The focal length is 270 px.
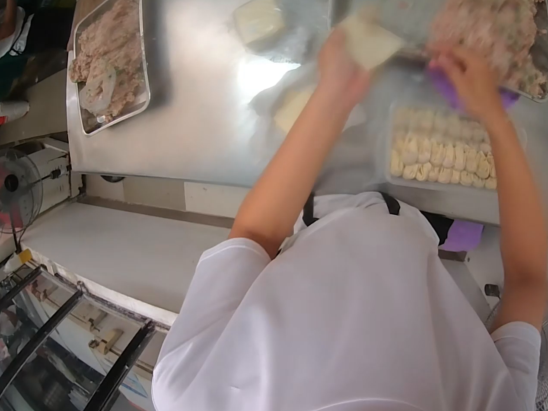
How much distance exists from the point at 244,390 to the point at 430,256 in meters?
0.278

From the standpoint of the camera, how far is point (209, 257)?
334mm

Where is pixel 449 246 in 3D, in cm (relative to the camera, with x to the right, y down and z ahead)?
(85.9, 19.1, 109.0)

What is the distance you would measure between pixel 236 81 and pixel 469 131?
50.6cm

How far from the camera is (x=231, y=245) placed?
34.2cm

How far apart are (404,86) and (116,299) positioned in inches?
50.76

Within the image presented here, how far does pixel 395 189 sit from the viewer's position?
55.2 cm

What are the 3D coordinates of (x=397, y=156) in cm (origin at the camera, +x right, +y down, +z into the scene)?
(23.3, -9.7, 46.5)

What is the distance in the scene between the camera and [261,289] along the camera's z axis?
9.38 inches

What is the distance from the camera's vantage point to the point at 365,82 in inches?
12.45

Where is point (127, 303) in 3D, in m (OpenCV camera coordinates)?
(-0.657, 0.411, 0.987)

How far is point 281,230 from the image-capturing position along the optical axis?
381mm

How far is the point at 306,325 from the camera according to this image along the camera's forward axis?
20.1cm

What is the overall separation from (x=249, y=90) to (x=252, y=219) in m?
0.316

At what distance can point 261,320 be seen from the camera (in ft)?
0.687

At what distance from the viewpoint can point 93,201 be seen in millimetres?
1991
